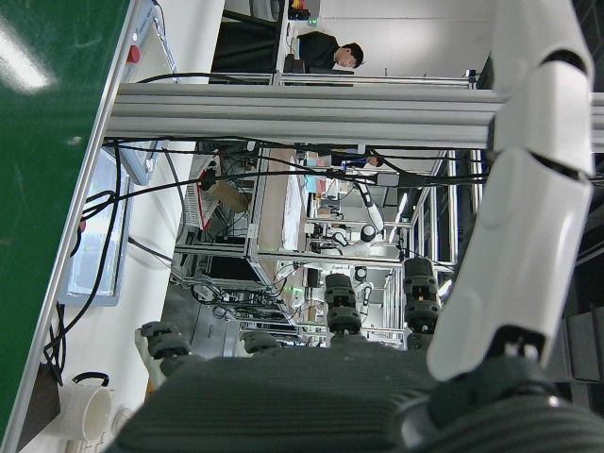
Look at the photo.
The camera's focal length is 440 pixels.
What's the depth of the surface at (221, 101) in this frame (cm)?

~50.8 centimeters

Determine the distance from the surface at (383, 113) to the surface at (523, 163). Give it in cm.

~42.3 centimeters

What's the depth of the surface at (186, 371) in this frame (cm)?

~9.3 centimeters

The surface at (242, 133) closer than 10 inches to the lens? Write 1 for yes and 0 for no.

0

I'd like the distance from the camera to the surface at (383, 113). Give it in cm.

~48.7 centimeters

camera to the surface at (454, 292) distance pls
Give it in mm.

~89 millimeters

